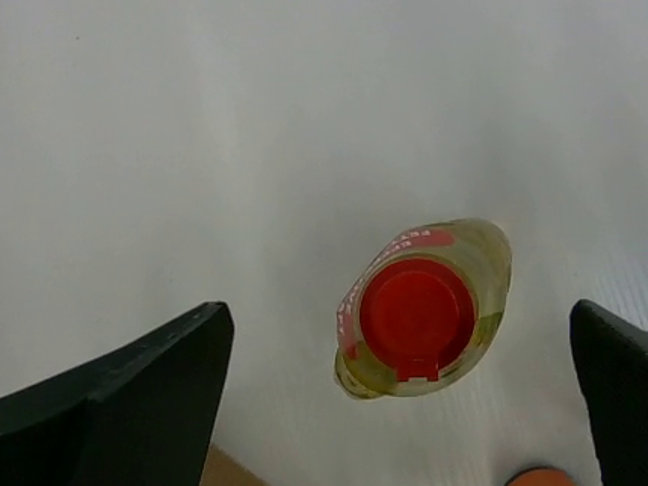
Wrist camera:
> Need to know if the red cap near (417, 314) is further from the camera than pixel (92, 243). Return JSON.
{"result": false}
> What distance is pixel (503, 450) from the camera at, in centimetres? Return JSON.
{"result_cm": 32.0}
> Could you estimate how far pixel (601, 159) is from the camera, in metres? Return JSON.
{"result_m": 0.325}
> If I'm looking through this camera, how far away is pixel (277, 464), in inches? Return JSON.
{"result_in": 13.5}
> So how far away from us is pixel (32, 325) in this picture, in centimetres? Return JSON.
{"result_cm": 38.0}
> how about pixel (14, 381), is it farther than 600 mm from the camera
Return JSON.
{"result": false}
